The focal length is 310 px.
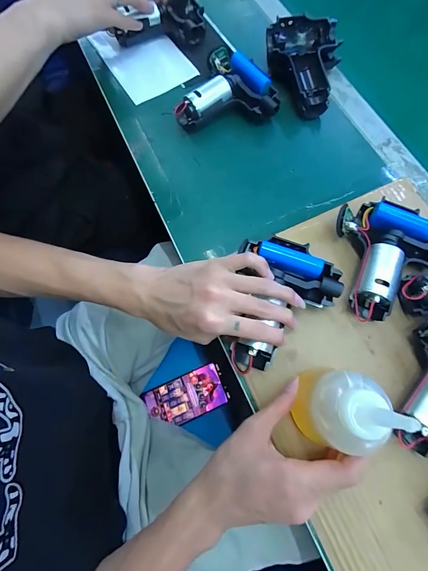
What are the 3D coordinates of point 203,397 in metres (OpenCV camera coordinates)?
(-0.013, 0.195, 0.583)

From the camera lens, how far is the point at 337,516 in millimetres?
284

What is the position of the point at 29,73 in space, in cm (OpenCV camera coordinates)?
(-20.9, -24.5, 35.6)

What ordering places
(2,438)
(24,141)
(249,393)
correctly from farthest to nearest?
(24,141) > (249,393) > (2,438)

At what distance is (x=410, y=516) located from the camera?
0.928 ft

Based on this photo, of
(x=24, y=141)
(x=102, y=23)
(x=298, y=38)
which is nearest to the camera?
(x=102, y=23)

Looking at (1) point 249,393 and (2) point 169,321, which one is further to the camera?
(1) point 249,393

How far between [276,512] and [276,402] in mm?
76

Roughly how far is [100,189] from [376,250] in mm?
504

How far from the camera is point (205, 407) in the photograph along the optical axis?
1.901 feet

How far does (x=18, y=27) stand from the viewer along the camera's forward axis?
1.144 ft

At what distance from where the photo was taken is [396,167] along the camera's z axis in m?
0.388

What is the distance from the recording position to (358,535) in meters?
0.280

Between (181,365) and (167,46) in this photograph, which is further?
(181,365)

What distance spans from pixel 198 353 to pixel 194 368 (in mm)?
27

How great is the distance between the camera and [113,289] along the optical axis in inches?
11.84

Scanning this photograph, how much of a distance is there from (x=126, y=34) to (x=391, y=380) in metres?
0.581

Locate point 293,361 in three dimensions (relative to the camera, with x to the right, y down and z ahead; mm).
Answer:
(84, 76, 324)

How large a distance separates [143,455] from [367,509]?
0.957 feet

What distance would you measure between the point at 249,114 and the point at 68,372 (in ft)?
1.275

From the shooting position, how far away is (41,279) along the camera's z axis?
316 mm

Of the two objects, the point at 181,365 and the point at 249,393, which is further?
the point at 181,365

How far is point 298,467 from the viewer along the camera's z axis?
0.814ft
